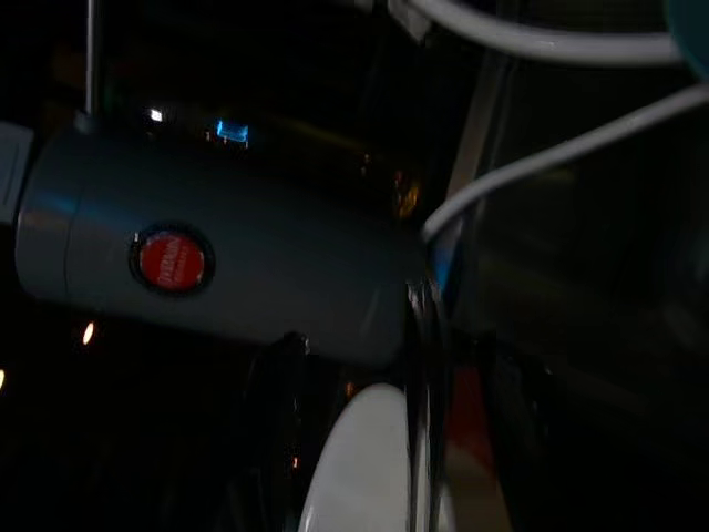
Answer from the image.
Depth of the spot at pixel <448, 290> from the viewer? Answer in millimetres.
342
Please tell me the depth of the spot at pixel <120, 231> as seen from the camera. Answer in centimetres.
26.0
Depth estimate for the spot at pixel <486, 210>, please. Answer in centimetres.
33.4
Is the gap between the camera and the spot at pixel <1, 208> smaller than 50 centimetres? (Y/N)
Y.
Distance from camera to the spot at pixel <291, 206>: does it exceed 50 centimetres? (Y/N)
N.
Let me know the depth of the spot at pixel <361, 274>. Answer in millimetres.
305
